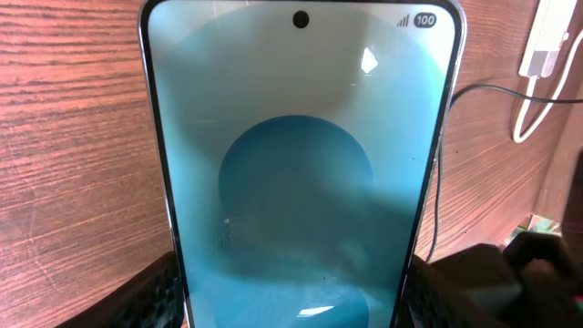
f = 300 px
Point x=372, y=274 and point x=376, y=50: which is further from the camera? point x=372, y=274
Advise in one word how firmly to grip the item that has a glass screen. Gently
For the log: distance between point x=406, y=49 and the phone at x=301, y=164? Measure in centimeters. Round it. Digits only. 4
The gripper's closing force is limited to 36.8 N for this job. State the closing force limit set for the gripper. 36.8 N
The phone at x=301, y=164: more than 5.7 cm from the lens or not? Yep
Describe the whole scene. A smartphone with a blue and white screen fills the middle of the view, above a reddish-brown wood-grain surface. Dark gripper parts show along the bottom and at the lower right. A black cable and a white cable with a white block attached lie on the right side.
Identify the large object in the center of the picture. It is a smartphone.
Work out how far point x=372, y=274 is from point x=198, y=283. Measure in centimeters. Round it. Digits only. 5
